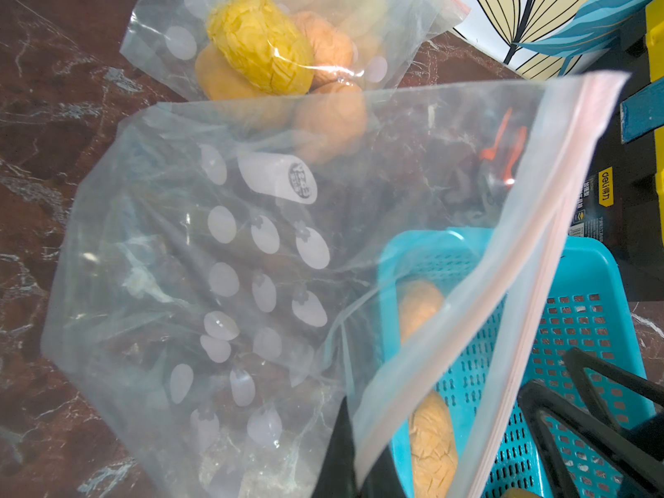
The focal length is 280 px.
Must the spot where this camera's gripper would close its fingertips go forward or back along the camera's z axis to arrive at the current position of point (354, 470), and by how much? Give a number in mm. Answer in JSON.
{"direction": "back", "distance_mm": 30}

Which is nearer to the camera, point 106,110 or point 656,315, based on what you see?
point 106,110

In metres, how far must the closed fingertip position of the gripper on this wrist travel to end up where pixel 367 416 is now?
0.02

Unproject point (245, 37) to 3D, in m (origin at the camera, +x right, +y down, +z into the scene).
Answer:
(-0.062, -0.145, 0.209)

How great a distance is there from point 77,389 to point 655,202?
54.6 cm

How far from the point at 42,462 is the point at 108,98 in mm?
277

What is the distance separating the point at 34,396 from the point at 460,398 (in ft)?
1.20

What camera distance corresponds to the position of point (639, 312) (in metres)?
0.40

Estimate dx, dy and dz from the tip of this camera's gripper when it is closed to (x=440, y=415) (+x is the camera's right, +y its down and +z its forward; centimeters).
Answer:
(8.5, 8.3, 13.6)

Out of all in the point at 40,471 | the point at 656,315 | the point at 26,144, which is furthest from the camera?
the point at 656,315

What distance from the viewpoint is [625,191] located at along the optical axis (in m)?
0.30

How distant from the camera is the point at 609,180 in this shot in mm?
318

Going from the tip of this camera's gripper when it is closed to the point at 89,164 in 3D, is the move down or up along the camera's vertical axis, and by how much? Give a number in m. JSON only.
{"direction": "up", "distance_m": 0.119}

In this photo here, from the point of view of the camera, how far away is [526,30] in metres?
0.42

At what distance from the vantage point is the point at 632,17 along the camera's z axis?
0.36 m

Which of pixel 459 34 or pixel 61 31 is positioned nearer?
pixel 61 31

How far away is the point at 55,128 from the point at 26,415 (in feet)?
0.70

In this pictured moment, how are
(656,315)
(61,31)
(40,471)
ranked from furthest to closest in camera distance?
1. (656,315)
2. (61,31)
3. (40,471)

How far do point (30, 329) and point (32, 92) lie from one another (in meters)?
0.19

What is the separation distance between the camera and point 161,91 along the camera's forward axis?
0.29 meters

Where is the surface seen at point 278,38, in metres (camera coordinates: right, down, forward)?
(-0.038, -0.146, 0.209)

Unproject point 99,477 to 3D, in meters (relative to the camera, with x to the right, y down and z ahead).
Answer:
(-0.167, 0.155, 0.218)

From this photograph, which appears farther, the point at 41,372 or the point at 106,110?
the point at 106,110

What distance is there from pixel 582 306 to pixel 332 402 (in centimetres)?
27.5

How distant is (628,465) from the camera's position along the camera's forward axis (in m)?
0.12

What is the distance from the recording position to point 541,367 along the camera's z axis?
0.30 m

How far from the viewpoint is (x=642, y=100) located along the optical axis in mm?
304
